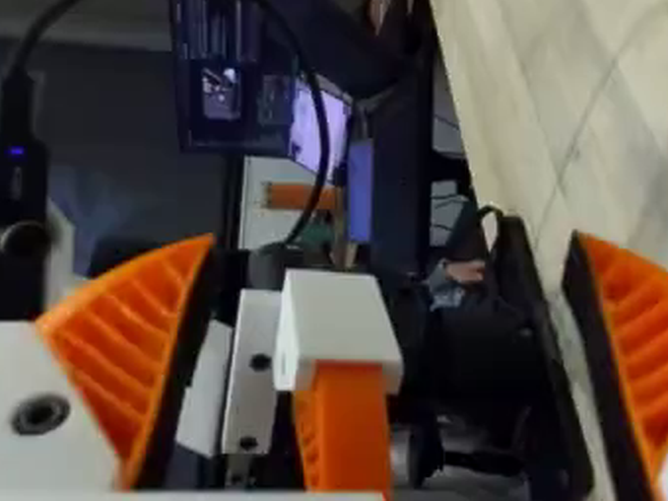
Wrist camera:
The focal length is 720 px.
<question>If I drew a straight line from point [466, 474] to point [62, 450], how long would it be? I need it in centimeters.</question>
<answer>Close to 58.6 cm.</answer>
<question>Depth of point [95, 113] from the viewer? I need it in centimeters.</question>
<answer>Approximately 263.7 cm.</answer>
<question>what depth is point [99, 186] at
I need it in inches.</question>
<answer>It's roughly 98.4 in from the lens.</answer>
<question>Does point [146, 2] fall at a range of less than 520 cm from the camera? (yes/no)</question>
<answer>yes</answer>
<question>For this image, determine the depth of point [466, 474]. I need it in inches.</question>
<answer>25.4 in or so.</answer>
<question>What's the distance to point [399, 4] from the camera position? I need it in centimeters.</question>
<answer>Depth: 126.7 cm.</answer>
